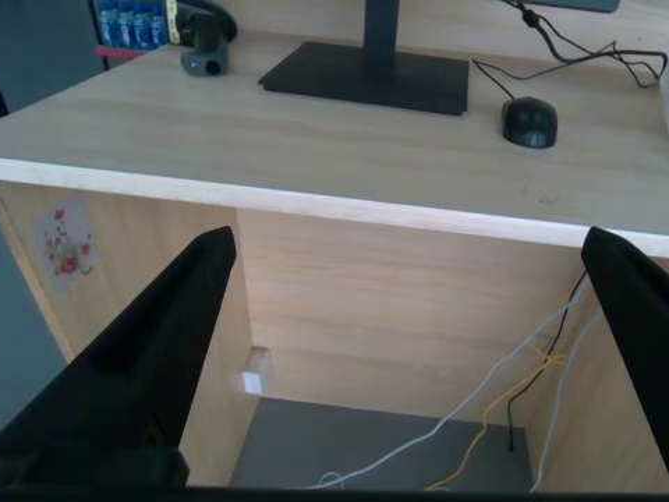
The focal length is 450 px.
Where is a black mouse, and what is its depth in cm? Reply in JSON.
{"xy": [528, 113], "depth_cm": 42.5}
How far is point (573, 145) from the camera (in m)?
0.433
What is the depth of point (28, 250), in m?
0.396
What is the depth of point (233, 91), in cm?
46.9
